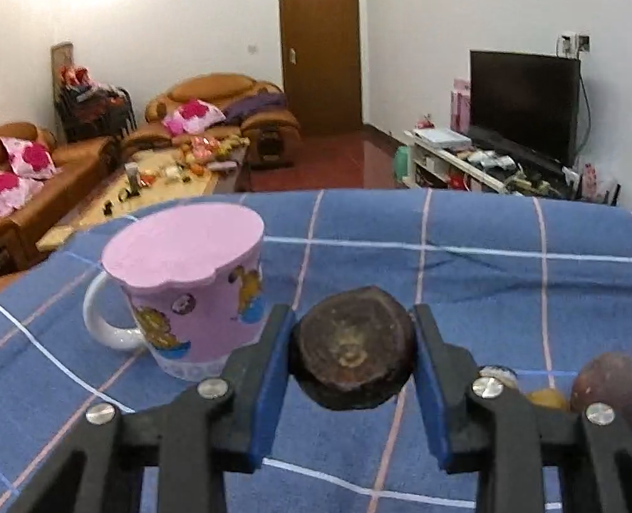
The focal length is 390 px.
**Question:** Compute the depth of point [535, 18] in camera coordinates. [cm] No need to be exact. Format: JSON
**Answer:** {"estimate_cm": 134}

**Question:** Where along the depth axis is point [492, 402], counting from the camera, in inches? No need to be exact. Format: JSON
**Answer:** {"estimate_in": 3}

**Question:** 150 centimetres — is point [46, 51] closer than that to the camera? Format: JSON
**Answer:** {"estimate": false}

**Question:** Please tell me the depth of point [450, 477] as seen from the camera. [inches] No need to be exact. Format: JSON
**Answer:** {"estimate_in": 6}

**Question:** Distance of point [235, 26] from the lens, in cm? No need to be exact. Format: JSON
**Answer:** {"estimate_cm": 346}

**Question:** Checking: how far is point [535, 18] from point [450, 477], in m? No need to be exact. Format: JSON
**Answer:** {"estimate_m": 1.97}

